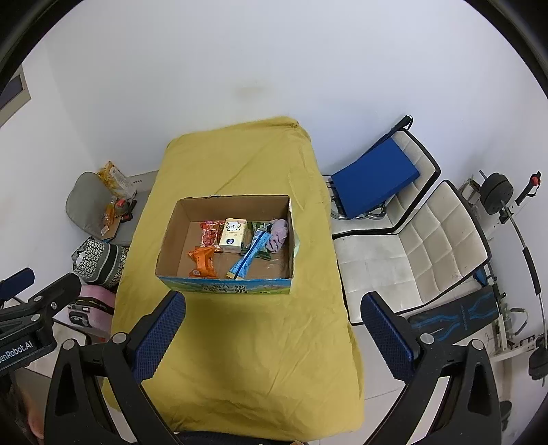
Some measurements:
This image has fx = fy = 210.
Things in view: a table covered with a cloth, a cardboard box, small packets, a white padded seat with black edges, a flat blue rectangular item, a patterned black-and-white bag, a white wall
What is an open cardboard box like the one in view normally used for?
Storing or carrying things
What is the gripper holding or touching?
The gripper is not holding or touching anything.
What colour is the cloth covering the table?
Yellow
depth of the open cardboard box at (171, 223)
560 millimeters
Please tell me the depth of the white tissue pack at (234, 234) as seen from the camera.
594 millimeters
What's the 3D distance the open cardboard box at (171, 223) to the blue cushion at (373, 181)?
914 millimeters
